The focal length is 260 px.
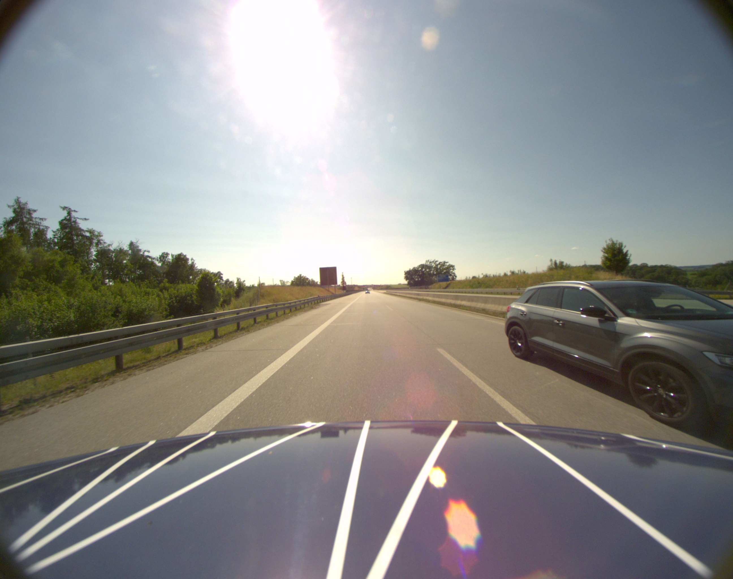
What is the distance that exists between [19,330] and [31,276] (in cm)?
3649

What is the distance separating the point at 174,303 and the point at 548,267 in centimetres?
6156

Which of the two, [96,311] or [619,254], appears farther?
[619,254]

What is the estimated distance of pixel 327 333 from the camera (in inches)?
397

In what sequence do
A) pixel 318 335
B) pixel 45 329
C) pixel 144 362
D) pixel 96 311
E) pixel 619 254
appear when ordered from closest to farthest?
pixel 144 362 → pixel 318 335 → pixel 45 329 → pixel 96 311 → pixel 619 254

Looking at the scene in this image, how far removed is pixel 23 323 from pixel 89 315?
218 inches

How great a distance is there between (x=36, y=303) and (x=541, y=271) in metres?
61.2

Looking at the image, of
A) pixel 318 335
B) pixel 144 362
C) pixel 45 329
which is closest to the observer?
pixel 144 362

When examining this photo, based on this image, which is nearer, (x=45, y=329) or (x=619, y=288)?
(x=45, y=329)

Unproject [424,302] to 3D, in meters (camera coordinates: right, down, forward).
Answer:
(6.18, 1.17, 28.25)

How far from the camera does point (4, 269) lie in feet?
129

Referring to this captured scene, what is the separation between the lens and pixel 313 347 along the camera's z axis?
7.59m

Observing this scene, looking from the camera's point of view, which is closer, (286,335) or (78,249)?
(286,335)

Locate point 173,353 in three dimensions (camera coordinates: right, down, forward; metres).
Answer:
(-5.94, 1.87, 7.87)

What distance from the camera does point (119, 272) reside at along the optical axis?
261 feet

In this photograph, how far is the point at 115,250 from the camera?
78665 mm

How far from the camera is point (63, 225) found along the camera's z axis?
231ft

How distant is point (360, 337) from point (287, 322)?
6374 millimetres

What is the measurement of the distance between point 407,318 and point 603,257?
111ft

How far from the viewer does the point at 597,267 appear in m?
31.4

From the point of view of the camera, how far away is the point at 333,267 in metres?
79.6

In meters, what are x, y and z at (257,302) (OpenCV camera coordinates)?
(-10.56, 0.92, 24.66)

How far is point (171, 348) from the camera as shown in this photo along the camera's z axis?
7.97m
